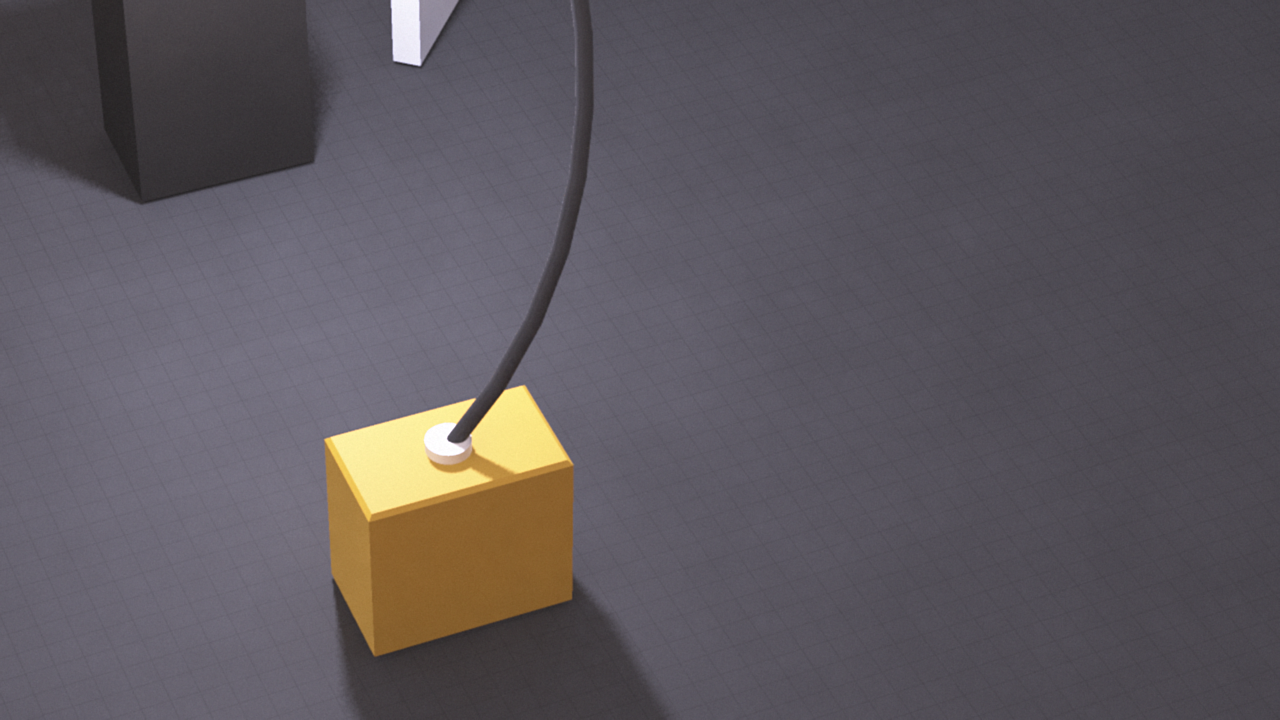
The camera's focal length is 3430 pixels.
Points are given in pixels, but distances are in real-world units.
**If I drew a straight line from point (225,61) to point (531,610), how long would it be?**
Roughly 1.1 ft

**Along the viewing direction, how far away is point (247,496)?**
Roughly 4.8 ft

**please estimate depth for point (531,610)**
Roughly 4.6 ft

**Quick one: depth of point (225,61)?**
Roughly 5.1 ft

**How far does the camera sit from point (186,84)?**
Roughly 5.1 ft

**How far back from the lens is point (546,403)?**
Roughly 4.9 ft

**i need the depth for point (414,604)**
Roughly 4.5 ft

